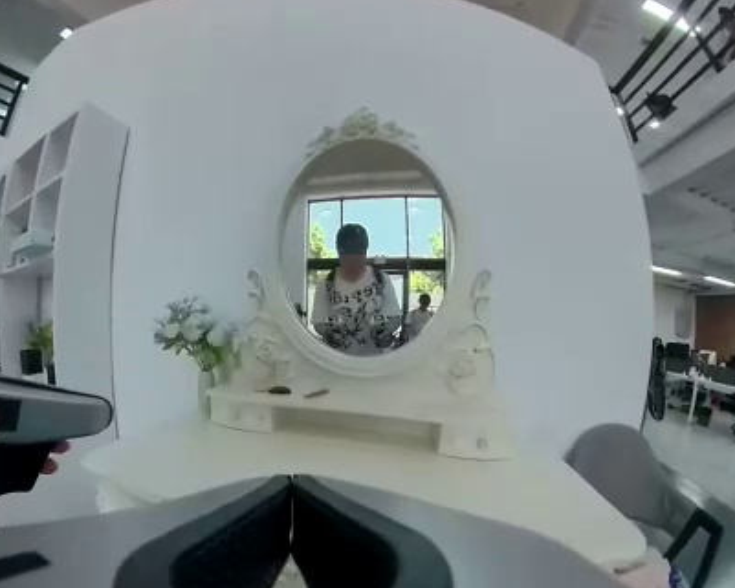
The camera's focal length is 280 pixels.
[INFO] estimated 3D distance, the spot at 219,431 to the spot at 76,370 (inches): 25.6
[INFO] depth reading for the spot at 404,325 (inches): 27.4
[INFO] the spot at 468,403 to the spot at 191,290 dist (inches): 32.4
